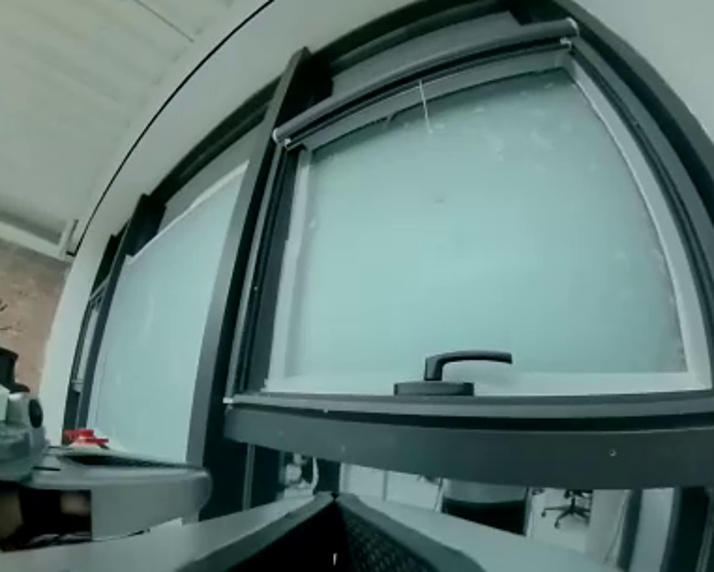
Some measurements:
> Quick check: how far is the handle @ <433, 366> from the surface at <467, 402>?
Estimated: 80 millimetres.
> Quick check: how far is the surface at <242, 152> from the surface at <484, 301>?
Estimated: 1431 millimetres.
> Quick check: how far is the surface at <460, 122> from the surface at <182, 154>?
Estimated: 1808 millimetres.
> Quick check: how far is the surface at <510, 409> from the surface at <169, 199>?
Estimated: 2444 millimetres.
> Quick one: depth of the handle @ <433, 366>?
390 millimetres from the camera.
